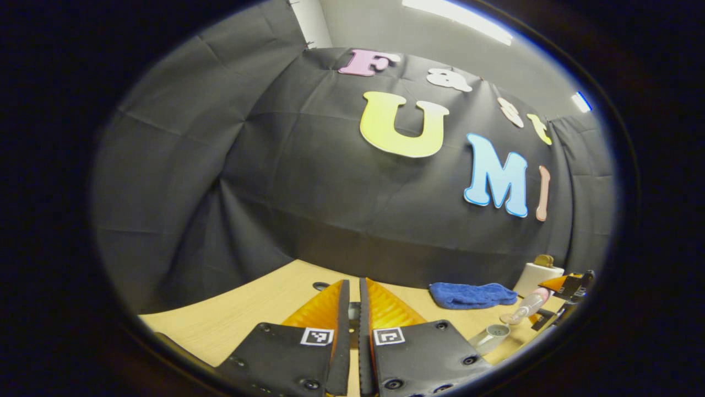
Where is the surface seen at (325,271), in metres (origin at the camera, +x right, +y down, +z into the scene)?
(-0.097, 0.291, 0.604)

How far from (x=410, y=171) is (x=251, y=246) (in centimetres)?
69.5

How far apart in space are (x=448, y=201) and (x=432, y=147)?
238mm

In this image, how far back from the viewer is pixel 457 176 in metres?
0.584

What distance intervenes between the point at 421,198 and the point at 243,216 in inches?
26.72

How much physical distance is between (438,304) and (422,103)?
92.1 centimetres

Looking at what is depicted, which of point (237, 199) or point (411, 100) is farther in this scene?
point (411, 100)

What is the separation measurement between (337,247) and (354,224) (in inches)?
4.58

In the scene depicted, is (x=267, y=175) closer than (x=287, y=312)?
No

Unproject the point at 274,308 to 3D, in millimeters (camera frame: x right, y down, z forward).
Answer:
(-160, 252, 278)

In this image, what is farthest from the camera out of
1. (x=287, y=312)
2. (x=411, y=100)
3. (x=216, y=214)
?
(x=411, y=100)

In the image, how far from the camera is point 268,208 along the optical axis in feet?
1.984

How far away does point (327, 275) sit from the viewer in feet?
1.843

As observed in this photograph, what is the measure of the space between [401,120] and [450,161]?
27.8 centimetres

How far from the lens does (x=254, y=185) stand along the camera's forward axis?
59.3cm

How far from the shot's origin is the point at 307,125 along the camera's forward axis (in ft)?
2.047

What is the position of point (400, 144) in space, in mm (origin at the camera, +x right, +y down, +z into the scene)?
(184, -244, 604)

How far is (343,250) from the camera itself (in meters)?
0.621

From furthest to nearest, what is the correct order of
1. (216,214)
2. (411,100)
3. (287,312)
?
(411,100)
(216,214)
(287,312)

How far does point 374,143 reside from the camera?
0.614 m

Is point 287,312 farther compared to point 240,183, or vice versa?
point 240,183

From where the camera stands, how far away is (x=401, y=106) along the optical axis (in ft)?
2.166

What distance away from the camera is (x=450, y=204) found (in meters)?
0.577
